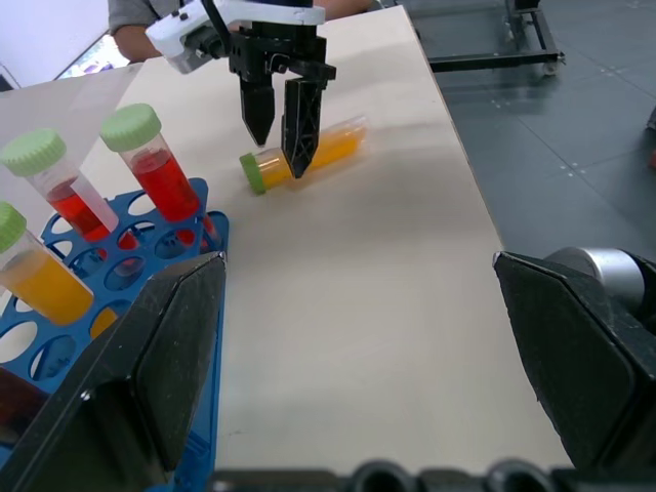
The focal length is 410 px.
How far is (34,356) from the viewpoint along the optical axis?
219 mm

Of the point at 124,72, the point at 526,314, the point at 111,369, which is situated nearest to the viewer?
the point at 111,369

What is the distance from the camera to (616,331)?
63mm

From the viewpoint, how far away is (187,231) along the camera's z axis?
27.1cm

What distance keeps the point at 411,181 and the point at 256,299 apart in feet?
0.49

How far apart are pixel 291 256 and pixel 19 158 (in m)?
0.17

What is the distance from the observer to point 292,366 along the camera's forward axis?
23.2cm

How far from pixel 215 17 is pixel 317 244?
156mm

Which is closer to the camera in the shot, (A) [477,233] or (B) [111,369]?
(B) [111,369]

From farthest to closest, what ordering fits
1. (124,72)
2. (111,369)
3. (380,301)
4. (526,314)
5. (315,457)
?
(124,72)
(380,301)
(315,457)
(526,314)
(111,369)

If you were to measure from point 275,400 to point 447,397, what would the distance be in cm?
9.1

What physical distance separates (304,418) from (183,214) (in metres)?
0.16

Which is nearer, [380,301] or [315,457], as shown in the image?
[315,457]

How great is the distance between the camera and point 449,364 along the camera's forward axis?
0.704 ft

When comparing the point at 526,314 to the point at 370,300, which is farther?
the point at 370,300

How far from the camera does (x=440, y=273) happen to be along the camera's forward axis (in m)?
0.26

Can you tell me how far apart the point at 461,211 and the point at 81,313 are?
0.828 ft

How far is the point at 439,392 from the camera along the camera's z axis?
20.6 cm

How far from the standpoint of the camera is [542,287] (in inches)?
3.16

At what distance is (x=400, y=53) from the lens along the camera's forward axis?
1.524ft

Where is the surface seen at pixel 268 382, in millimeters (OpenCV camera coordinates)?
(-33, 77, 228)

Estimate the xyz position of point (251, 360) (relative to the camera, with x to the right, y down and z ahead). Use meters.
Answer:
(-0.044, 0.067, 0.240)

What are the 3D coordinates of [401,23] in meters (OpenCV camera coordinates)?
(0.098, -0.294, 0.522)
